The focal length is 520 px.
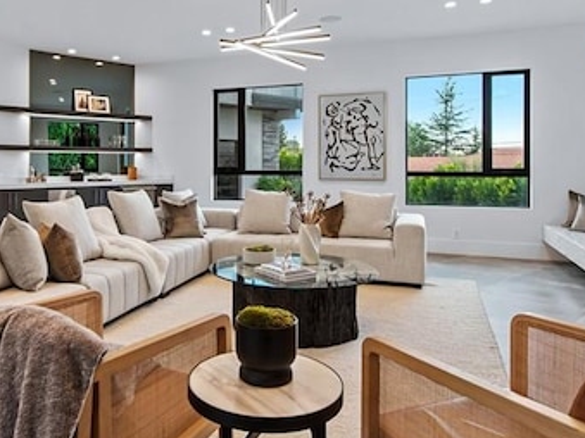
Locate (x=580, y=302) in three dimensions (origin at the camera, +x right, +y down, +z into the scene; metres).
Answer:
(2.39, 0.67, 4.68)

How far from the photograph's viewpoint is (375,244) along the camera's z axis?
5091mm

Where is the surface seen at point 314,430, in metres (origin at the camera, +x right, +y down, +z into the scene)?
(0.05, 0.55, 1.45)

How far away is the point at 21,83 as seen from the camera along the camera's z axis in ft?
21.7

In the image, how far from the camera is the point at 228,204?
798 cm

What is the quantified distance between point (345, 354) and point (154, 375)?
6.40 feet

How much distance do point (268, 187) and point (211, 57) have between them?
2189mm

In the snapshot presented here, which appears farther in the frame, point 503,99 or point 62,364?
point 503,99

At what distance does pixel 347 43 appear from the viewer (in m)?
6.91

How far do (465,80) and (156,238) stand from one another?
4.38 meters

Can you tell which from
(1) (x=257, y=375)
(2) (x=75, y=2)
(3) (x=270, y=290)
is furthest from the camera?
(2) (x=75, y=2)

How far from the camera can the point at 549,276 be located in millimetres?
5636

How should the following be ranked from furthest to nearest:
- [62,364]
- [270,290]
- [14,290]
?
[270,290]
[14,290]
[62,364]

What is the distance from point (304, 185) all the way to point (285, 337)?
5995 mm

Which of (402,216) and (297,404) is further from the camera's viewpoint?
(402,216)

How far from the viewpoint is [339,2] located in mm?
5002

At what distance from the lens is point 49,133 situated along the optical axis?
719 centimetres

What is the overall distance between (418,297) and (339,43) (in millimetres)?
3834

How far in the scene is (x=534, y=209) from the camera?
649 cm

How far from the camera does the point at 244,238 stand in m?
5.29

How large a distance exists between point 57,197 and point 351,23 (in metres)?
4.48

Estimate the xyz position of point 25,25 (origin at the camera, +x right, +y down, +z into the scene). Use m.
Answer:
(-3.12, -2.26, 5.54)

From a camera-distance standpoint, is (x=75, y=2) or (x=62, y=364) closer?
(x=62, y=364)
